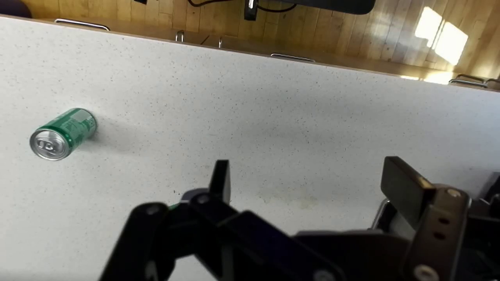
The width of the can is 6.1 centimetres.
The camera is separated from the can by 43.8 centimetres.
